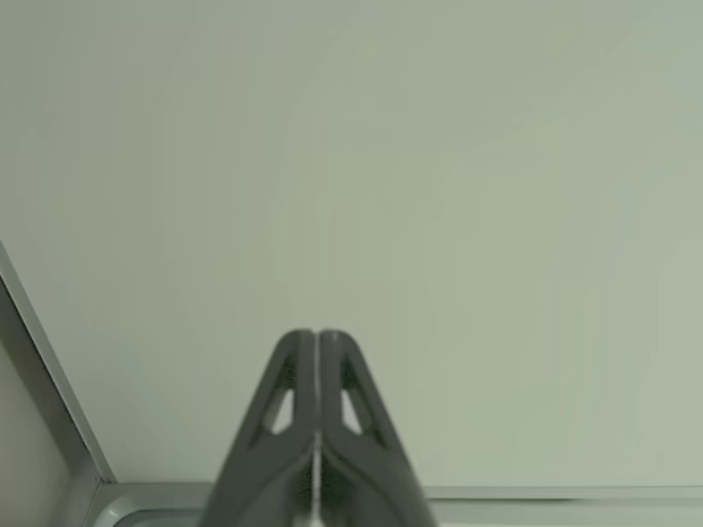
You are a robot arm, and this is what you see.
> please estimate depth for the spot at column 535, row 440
797 millimeters
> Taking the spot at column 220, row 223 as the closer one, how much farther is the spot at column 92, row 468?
340 millimeters
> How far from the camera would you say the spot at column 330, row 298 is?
701 millimeters
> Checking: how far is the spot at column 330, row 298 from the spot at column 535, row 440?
322 millimeters
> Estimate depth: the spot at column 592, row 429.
775 millimeters
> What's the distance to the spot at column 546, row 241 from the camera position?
641 millimeters
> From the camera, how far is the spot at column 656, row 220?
614 millimeters
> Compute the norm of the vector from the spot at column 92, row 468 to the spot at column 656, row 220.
877 millimeters
